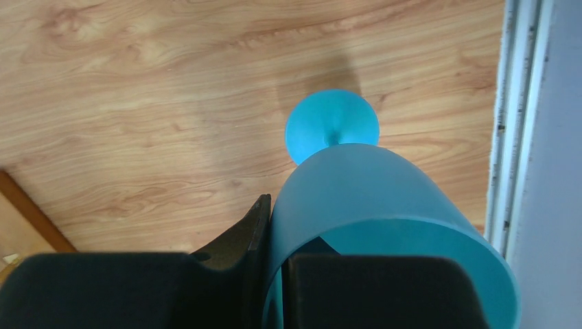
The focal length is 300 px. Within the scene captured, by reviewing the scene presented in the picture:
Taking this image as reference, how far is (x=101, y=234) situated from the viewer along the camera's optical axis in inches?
14.05

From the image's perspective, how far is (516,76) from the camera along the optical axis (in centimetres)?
30.1

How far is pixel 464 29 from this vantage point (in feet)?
0.793

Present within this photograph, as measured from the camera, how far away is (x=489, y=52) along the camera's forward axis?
0.817 ft

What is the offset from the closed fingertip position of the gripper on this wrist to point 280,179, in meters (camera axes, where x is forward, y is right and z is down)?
(0.164, -0.002, -0.002)

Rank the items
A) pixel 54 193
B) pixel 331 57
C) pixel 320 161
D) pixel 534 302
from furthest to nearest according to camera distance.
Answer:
pixel 534 302 → pixel 54 193 → pixel 331 57 → pixel 320 161

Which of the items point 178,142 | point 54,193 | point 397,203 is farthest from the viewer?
point 54,193

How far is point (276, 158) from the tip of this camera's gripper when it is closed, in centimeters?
15.5

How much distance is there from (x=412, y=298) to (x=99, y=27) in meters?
0.309

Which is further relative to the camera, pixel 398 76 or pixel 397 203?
pixel 398 76

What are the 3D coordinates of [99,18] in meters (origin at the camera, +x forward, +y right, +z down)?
(0.247, -0.159, -0.122)

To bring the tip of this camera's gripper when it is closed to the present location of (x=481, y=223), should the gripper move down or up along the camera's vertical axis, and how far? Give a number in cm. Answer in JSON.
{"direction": "down", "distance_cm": 5.0}

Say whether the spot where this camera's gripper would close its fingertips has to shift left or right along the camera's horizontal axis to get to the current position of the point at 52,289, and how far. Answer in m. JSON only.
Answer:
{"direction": "left", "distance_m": 0.019}

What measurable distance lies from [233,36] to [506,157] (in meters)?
0.337

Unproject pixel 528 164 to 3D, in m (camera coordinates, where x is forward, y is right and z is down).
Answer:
(0.348, 0.287, 0.002)

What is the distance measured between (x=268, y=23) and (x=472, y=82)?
18.7 centimetres

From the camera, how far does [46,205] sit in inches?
13.36

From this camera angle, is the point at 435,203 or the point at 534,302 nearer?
the point at 435,203

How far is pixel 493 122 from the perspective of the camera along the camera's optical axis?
27.7 centimetres

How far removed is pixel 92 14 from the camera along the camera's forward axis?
245 millimetres

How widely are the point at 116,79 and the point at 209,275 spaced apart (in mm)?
287

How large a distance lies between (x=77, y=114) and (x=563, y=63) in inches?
18.52

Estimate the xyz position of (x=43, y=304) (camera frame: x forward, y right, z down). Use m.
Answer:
(0.030, -0.025, 0.015)

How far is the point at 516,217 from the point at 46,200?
1.907ft

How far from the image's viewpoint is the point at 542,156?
0.326 m

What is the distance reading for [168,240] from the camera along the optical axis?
1.175ft

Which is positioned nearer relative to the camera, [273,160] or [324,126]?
[324,126]
